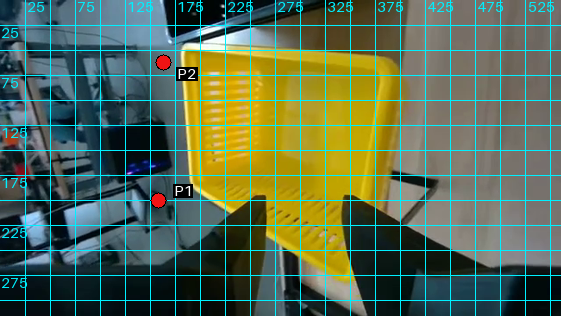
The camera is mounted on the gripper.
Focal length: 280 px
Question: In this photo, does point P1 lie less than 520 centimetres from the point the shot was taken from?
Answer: Yes

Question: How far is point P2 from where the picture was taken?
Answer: 204.0 centimetres

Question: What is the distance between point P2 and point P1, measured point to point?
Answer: 124.2 centimetres

